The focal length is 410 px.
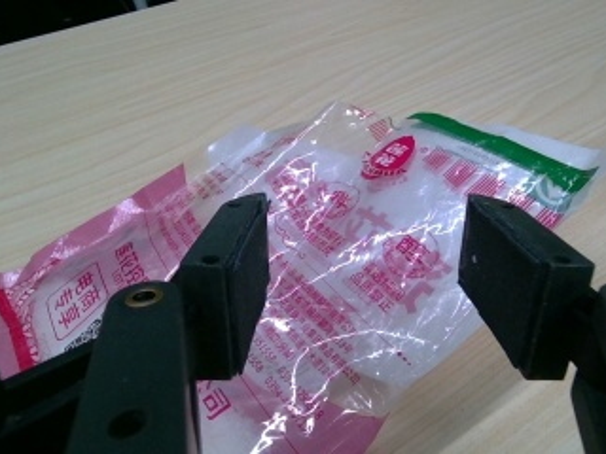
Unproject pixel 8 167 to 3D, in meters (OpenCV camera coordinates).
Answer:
(-0.180, -0.037, 0.268)

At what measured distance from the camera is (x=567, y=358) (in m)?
0.074

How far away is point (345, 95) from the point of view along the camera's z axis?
28.4cm

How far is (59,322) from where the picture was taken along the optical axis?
16.1cm

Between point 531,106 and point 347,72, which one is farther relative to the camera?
point 347,72

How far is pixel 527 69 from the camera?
28.5cm

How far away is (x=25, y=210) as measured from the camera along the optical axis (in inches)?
9.45

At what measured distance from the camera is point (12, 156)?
0.275 meters

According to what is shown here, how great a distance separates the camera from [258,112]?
280 mm

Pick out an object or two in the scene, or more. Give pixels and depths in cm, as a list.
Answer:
- bag (364, 190): 17.1 cm

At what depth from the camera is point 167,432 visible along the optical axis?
0.163 ft

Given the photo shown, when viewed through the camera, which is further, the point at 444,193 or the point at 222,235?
the point at 444,193

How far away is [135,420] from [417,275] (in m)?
0.113

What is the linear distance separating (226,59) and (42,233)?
0.623 ft

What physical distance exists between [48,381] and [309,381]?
82mm

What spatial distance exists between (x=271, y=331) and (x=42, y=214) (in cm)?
16.4

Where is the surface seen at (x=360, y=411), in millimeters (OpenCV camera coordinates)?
(19, 59, 130)

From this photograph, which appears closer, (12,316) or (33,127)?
(12,316)
